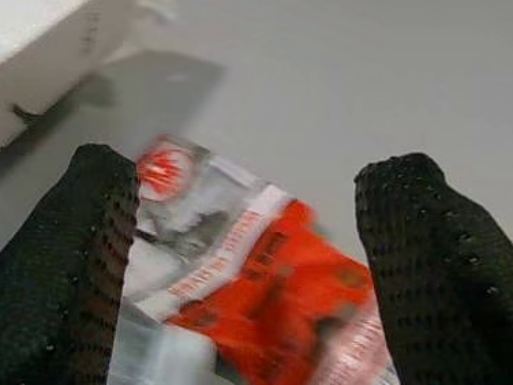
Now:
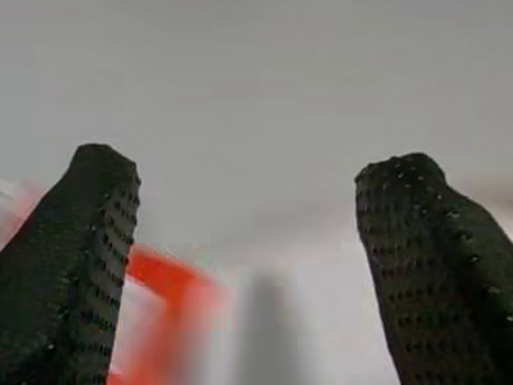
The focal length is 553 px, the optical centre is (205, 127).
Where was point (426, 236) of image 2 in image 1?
on the gripper
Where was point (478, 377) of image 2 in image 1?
on the gripper
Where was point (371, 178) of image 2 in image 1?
on the gripper
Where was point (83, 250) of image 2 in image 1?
on the gripper
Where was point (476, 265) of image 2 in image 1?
on the gripper
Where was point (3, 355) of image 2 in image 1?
on the gripper
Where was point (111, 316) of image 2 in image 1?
on the gripper
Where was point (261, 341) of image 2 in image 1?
out of view
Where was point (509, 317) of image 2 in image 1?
on the gripper
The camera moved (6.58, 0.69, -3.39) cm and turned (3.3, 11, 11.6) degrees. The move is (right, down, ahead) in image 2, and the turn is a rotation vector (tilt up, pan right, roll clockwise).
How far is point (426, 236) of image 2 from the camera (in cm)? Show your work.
Same point in image 1: it moves with the camera, so can't triangulate
Depth ~ 7.5 cm
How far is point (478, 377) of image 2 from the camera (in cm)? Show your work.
Same point in image 1: it moves with the camera, so can't triangulate
Depth ~ 6.3 cm
